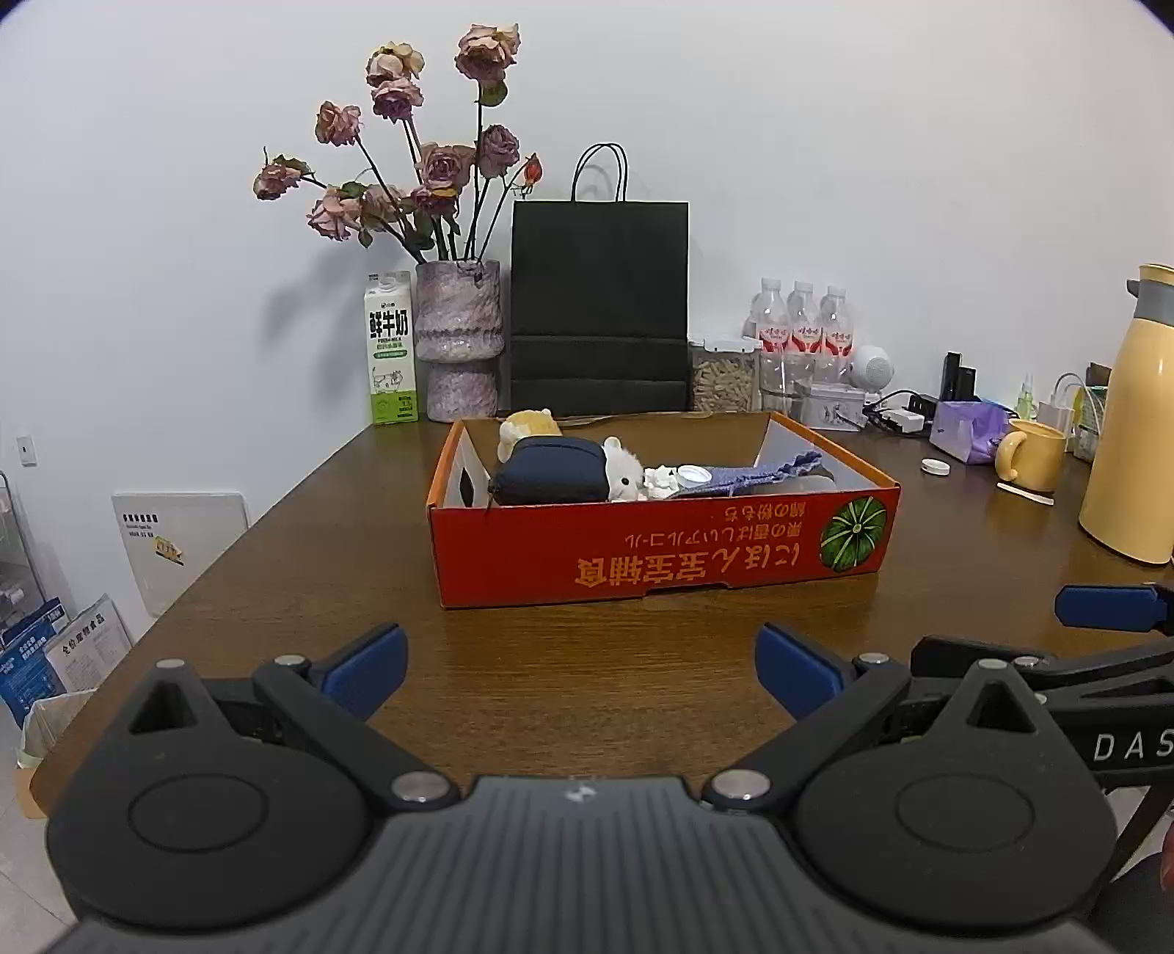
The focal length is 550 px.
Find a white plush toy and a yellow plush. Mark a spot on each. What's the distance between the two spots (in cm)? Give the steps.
White plush toy: at (625, 475), depth ≈ 48.2 cm
Yellow plush: at (523, 419), depth ≈ 49.3 cm
Gap in the image plane ≈ 10.4 cm
Depth gap = 49.3 − 48.2 = 1.1 cm
Distance = √(gap in the image plane² + depth gap²) = √(10.4² + 1.1²) = 10.5 cm
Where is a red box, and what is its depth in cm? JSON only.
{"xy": [495, 555], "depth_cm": 33.2}
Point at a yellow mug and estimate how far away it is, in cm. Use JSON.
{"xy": [1029, 459], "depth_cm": 54.0}
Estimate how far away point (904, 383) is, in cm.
90.3
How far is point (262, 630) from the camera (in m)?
0.311
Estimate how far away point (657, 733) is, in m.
0.247
